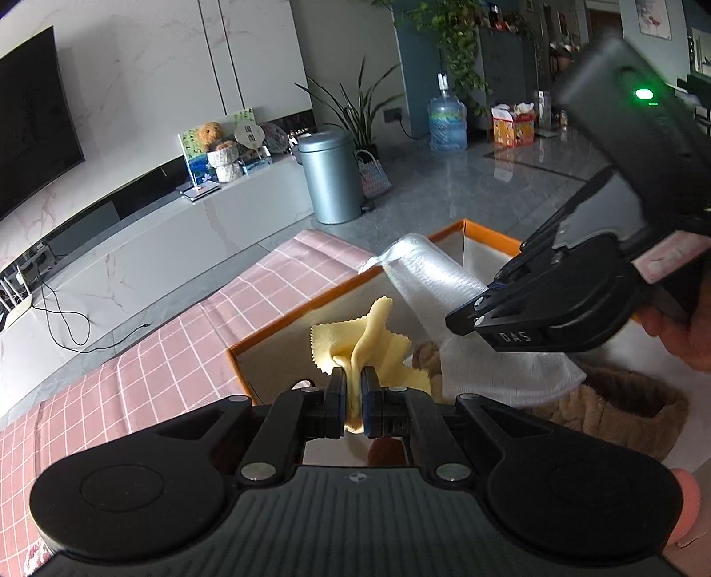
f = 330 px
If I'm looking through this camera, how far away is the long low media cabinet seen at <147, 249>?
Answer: ~1.12 metres
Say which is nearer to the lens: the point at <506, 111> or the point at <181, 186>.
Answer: the point at <181, 186>
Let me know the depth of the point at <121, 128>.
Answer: ~1.02 metres
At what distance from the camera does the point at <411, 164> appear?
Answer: ~1.96 metres
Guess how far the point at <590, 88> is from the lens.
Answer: ~0.06 metres
